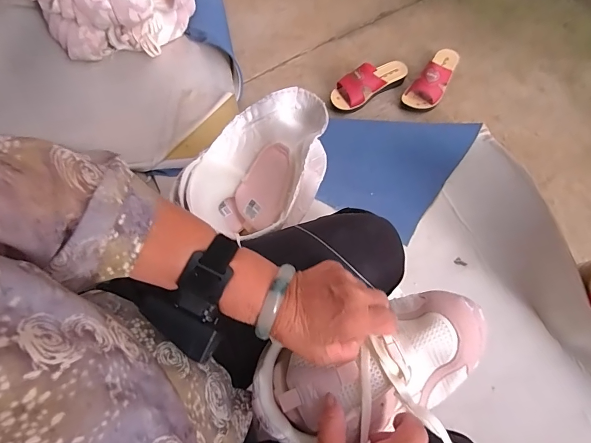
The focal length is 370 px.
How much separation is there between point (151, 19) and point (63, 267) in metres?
0.964

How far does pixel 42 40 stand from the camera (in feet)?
3.583

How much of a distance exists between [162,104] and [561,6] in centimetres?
120.8

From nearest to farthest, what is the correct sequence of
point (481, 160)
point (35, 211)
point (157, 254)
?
point (35, 211) < point (157, 254) < point (481, 160)

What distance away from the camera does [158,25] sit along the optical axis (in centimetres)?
102.9

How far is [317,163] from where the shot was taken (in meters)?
0.538

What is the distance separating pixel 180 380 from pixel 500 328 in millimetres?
679

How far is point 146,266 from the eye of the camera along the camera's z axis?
11.35 inches

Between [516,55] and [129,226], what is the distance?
3.828ft

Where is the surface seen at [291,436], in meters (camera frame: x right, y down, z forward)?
(-0.004, 0.200, 0.345)

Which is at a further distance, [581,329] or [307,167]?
[581,329]

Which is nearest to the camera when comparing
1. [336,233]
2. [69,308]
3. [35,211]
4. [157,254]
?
[69,308]

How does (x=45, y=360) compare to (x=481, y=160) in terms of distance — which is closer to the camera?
(x=45, y=360)

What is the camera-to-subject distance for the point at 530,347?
721 millimetres

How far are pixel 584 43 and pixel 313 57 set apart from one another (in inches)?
30.19

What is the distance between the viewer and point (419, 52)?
1.031 m

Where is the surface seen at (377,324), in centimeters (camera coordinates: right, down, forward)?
(6.6, 8.4, 30.2)

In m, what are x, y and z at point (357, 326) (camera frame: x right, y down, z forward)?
(0.049, 0.083, 0.294)

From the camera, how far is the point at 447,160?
86.7 cm

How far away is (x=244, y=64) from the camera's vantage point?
3.565ft

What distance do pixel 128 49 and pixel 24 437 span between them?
113.4cm

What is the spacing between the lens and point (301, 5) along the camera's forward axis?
1.148 metres

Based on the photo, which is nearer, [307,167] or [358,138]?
[307,167]
